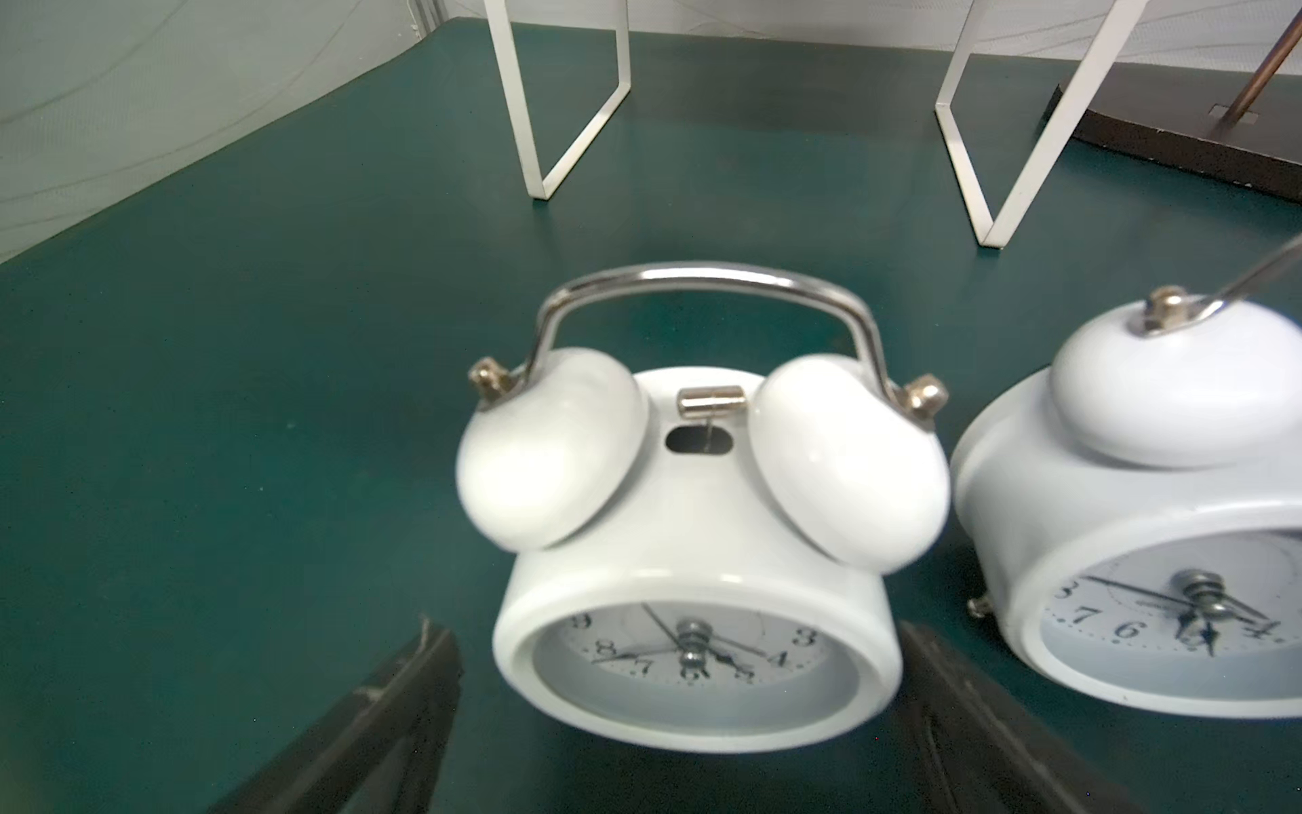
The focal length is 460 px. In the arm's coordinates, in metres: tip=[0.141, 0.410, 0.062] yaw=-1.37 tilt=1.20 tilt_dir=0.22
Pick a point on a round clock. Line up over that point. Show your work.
Round clock: at (1128, 470)
Going straight down, the gripper lands at: (669, 656)
Offset right in the picture ≈ 0.093 m
Offset up in the picture ≈ 0.024 m
Picture right, in the arm's axes = (cos(yaw), sin(yaw)) = (cos(-1.37), sin(-1.37)) = (0.199, -0.980)
Picture up, in the arm's axes = (-sin(yaw), cos(yaw)) = (0.980, 0.199)
Move = offset right × picture right + offset up × picture up = 0.093 × (0.199, -0.980) + 0.024 × (0.980, 0.199) = (0.042, -0.086) m
Target = tip + move = (0.141, 0.410) + (0.042, -0.086) = (0.183, 0.324) m
Length of the move = √(0.042² + (-0.086)²) = 0.096 m
Already lined up (within 0.02 m)? 0.096 ≥ 0.02, so no
